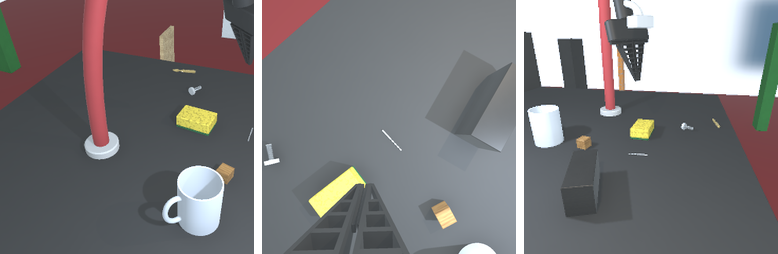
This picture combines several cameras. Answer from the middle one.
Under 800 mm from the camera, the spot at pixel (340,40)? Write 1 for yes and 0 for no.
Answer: 1
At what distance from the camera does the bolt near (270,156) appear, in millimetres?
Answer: Roughly 308 mm.
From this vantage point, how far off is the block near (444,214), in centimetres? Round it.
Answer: Roughly 29 cm.
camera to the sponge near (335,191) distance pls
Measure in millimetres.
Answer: Roughly 283 mm.
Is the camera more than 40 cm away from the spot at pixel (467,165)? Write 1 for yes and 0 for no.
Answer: 0
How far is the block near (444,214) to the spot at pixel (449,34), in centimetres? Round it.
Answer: Roughly 35 cm.
